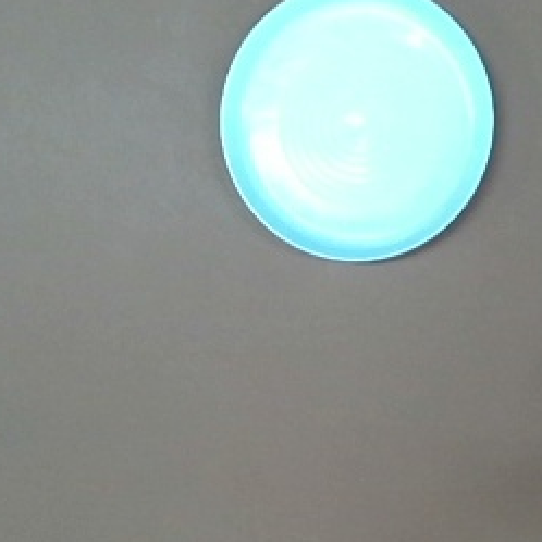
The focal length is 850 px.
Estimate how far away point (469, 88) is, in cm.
56.4
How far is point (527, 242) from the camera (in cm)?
58.9
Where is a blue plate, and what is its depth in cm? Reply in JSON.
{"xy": [358, 120], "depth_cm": 57.7}
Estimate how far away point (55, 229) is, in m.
0.609
